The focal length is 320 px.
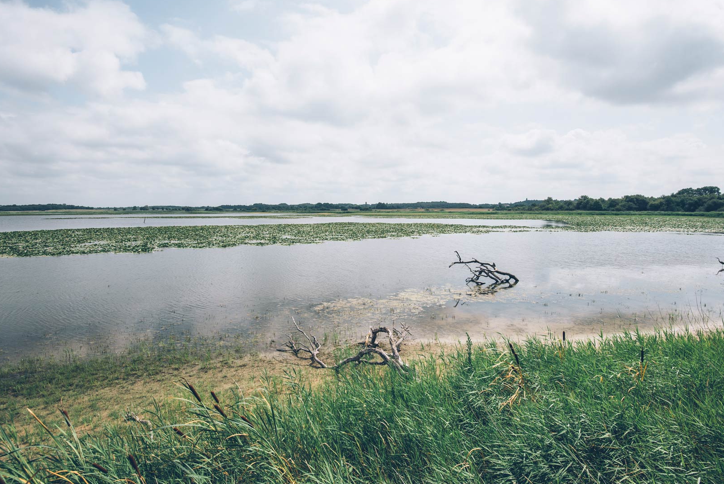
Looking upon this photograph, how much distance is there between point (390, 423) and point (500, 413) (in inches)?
70.3

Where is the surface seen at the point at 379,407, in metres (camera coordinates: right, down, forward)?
(0.29, 2.63, 5.09)

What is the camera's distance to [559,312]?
1569 centimetres

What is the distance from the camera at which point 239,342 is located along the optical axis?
1277 cm

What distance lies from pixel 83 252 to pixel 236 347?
34565 mm

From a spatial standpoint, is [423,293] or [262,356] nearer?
[262,356]

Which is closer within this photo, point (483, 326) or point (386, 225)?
point (483, 326)

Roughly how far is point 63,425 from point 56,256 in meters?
34.4

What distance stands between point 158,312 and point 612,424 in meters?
18.3

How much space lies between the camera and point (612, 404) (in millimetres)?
4639

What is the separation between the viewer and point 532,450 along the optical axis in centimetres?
416

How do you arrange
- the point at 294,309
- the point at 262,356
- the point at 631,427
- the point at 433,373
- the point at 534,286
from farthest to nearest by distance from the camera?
the point at 534,286
the point at 294,309
the point at 262,356
the point at 433,373
the point at 631,427

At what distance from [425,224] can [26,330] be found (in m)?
68.9

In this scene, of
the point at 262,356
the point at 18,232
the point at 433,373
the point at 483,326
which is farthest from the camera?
the point at 18,232

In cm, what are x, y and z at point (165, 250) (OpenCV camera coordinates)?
(-2271, 99, 3763)

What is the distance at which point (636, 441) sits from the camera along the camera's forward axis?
13.7ft

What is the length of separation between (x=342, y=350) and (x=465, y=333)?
5.50 m

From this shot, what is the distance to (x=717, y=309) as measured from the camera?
50.3ft

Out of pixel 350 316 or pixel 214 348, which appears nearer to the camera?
pixel 214 348

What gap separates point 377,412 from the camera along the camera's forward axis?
502cm

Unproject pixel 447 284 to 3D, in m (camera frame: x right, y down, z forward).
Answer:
(5.88, 2.92, 21.56)

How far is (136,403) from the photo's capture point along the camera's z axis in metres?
8.92

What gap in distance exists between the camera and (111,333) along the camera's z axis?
13844mm
